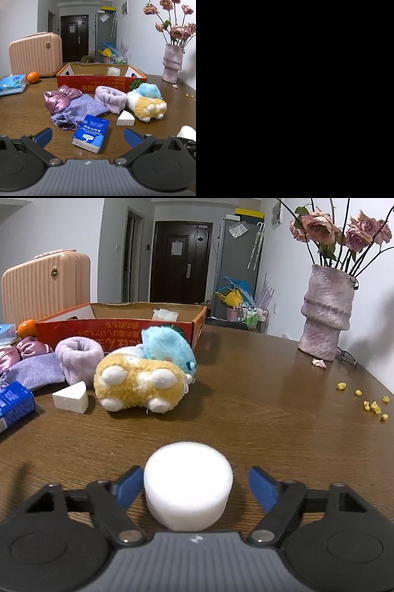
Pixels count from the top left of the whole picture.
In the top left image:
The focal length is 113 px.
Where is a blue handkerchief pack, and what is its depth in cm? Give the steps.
Pixel: (91, 132)
Opposite edges: (77, 128), (104, 137)
Apparent size = √((104 − 77)² + (137 − 128)²) = 28 px
Physical size ≈ 5.4 cm
Distance from the camera = focal length × physical size ÷ apparent size = 113 × 5.4 ÷ 28 = 21.8 cm
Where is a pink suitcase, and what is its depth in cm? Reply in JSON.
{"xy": [35, 54], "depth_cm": 50.9}
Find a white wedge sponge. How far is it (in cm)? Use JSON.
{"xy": [125, 119], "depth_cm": 25.8}
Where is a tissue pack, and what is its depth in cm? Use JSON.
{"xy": [10, 86], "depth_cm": 39.0}
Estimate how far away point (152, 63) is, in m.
1.147
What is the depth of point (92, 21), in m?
3.840
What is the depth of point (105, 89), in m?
0.331
